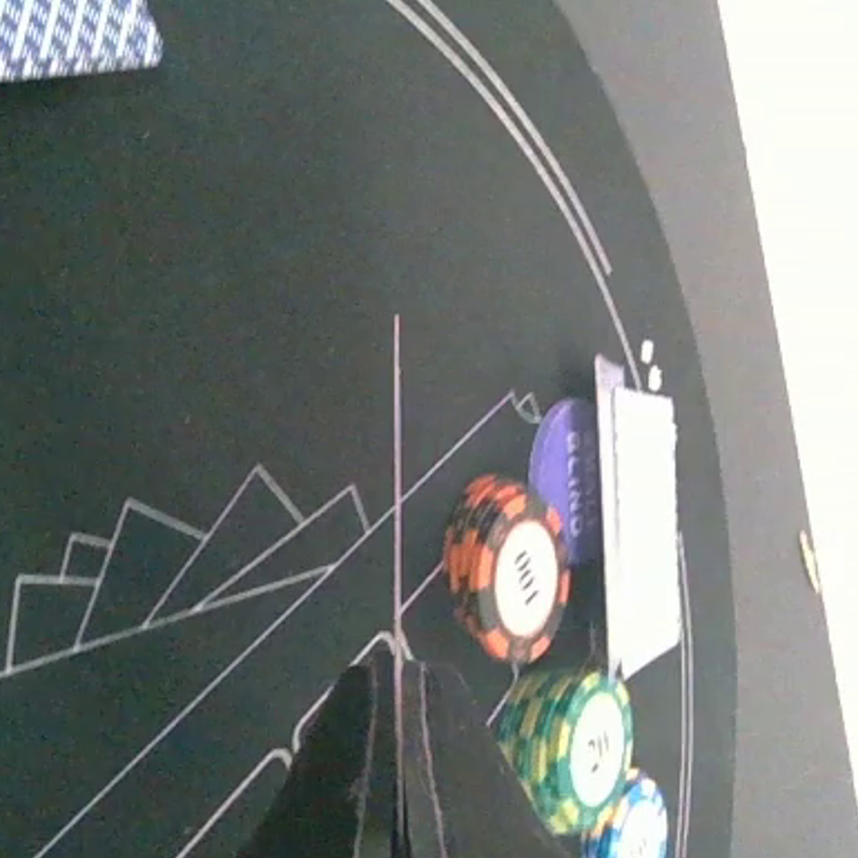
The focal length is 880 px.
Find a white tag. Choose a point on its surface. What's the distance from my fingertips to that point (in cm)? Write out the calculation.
Where the fingertips would meet: at (397, 712), depth ≈ 9.6 cm
White tag: at (636, 422), depth ≈ 27.3 cm
Forward = object depth − fingertip depth = 27.3 − 9.6 = 17.7 cm
Right of the fingertips ≈ 8.0 cm
Down from the fingertips ≈ -2.9 cm
Distance = √(forward² + right² + down²) = √(17.7² + 8.0² + (-2.9)²) = 19.6 cm
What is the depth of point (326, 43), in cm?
18.5
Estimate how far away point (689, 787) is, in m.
0.305
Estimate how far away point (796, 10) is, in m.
0.358
